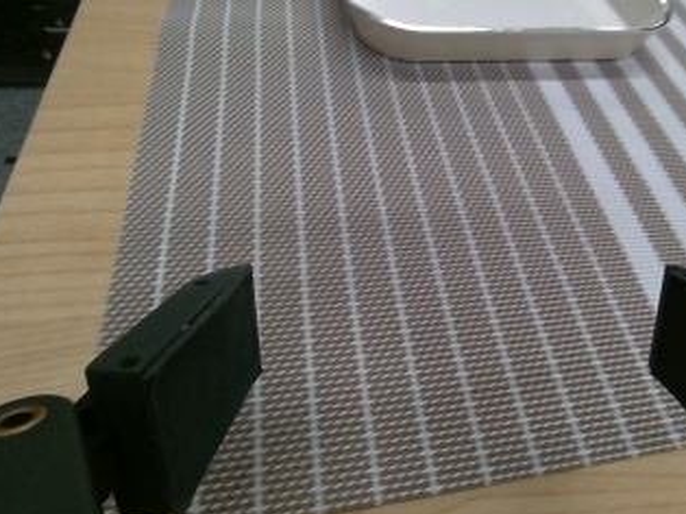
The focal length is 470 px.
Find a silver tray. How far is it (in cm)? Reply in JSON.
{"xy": [414, 29], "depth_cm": 18.3}
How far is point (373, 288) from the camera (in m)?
0.13
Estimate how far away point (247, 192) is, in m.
0.15
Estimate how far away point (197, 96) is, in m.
0.17
